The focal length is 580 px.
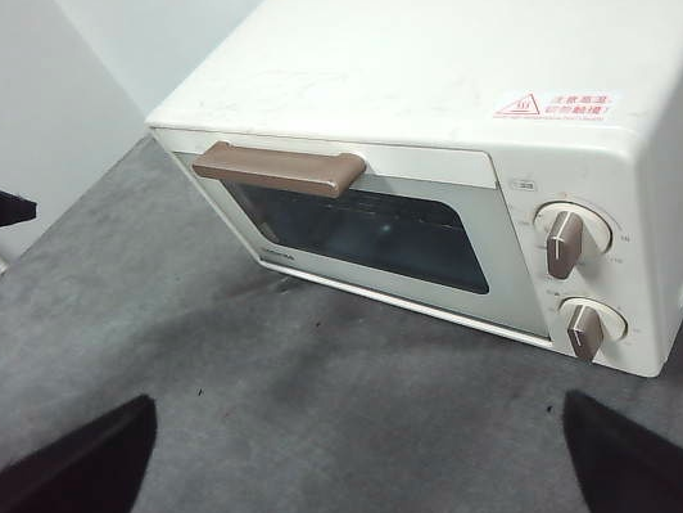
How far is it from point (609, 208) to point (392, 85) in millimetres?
141

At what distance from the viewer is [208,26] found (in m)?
0.92

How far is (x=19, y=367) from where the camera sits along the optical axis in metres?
0.67

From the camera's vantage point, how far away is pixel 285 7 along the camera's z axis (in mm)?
475

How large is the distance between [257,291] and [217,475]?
18.9cm

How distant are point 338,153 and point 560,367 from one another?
0.21m

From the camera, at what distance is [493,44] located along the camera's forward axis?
0.31 m

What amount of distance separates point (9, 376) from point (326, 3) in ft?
1.77

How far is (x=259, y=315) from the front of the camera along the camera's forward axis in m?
0.56

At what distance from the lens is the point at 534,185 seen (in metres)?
0.27

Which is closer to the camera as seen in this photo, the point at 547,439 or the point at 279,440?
the point at 547,439

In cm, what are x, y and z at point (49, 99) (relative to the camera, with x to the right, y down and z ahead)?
(-51.0, -27.4, 104.2)

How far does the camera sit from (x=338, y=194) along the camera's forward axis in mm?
323

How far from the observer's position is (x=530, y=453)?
1.196ft

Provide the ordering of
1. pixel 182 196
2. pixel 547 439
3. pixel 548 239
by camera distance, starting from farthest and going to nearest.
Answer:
pixel 182 196 > pixel 547 439 > pixel 548 239

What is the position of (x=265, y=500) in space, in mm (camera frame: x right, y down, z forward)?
(-56, 179, 423)

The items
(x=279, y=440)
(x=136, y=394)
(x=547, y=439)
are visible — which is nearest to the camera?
(x=547, y=439)

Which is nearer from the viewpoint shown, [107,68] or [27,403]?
[27,403]

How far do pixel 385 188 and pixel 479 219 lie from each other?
2.30 inches

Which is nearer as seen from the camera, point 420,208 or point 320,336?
point 420,208

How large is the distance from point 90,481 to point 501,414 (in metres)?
0.34

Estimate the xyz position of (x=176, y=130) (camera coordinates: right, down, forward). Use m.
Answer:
(-0.121, -0.092, 0.434)

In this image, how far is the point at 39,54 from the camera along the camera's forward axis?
101.4 cm
